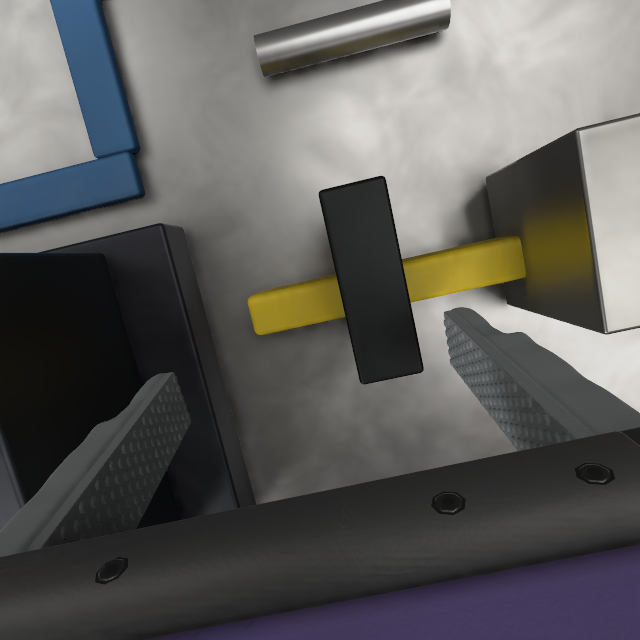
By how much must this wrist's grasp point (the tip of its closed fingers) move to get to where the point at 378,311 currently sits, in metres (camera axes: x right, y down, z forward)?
(0.029, -0.024, 0.017)

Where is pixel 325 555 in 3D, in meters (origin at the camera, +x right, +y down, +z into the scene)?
(0.001, 0.032, 0.060)

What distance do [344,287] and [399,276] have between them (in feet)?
0.081

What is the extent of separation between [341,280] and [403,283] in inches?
1.08

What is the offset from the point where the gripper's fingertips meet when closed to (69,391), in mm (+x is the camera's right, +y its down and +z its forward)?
(-120, 15, 36)

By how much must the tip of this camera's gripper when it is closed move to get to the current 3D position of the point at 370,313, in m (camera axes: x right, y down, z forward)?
(0.025, -0.023, 0.018)

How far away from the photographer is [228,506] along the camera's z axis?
0.306 m

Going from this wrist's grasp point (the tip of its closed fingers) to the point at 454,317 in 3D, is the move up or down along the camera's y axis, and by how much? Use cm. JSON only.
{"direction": "up", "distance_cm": 2.1}

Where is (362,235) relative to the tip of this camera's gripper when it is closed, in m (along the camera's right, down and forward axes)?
(0.021, -0.057, 0.013)

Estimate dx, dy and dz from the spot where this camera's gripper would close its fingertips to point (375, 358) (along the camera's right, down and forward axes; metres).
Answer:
(0.028, -0.002, 0.021)

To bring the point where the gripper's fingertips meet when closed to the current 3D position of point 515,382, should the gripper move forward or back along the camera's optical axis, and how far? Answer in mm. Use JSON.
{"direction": "back", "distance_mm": 70}

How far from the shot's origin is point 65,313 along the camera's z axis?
231mm

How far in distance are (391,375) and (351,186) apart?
0.086 m

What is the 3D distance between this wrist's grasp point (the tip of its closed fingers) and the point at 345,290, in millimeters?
40

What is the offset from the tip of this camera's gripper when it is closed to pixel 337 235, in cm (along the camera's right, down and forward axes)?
(1.0, -5.7, 1.3)

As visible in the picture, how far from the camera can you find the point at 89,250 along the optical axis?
11.22 inches

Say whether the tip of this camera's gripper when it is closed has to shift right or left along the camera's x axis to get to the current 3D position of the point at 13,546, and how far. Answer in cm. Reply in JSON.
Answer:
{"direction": "left", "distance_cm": 6.2}

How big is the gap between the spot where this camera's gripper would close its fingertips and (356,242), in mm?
59

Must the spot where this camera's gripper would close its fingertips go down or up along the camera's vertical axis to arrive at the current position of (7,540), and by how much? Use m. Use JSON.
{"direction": "down", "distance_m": 0.028}

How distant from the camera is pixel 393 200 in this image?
1.019ft
